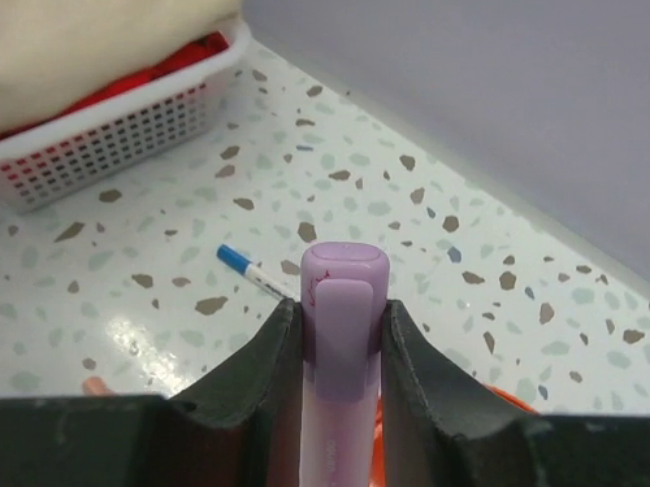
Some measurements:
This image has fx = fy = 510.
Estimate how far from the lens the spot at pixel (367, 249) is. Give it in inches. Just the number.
5.5
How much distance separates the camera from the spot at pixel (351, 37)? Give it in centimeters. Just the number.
53.0
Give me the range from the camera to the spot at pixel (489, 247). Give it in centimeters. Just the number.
44.9
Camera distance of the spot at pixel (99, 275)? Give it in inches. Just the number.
16.2
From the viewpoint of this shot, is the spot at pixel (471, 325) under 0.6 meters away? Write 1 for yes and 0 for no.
1
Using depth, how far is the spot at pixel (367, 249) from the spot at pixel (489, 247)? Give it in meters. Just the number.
0.338
